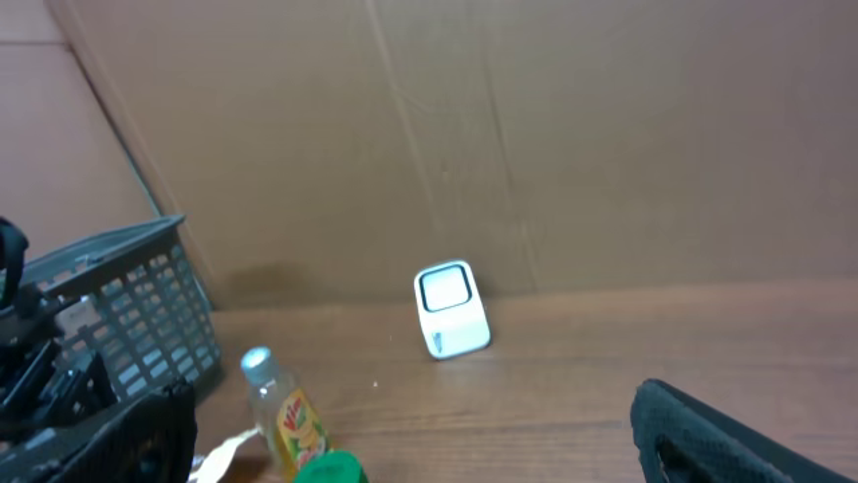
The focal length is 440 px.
Q: What is the depth gap between the gripper fingertips and the green-lidded jar @ (335, 462), along the approach direction only? Reply in plain English.
A: Approximately 19.6 cm.
Q: Work out how far the small oil bottle @ (292, 431) is from the camera's viewpoint. Reply in plain English.
A: 44.6 cm.
Q: What would it take, sideways and vertically, for the arm to point at the green-lidded jar @ (335, 462)? Reply in plain English.
A: 8.0 cm left and 26.8 cm down should do it.
Q: how to center the jaws on the small oil bottle @ (292, 431)? left or right, up or down, how much
Reply in plain English.
A: The offset is 13.8 cm left and 29.3 cm down.
